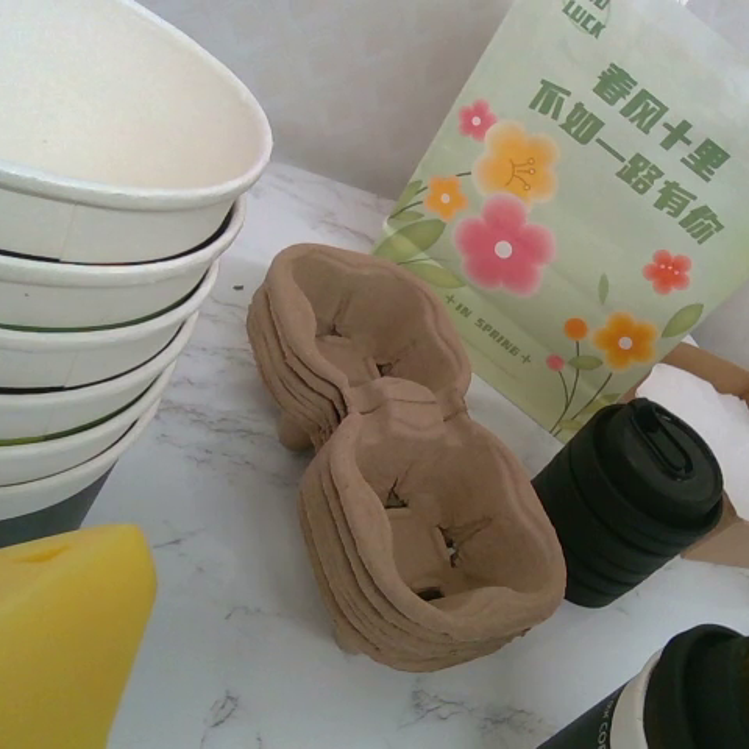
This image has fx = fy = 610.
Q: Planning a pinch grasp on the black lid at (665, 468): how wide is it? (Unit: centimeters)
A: Around 7.1 cm
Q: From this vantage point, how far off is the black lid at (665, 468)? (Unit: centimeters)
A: Around 32.8 cm
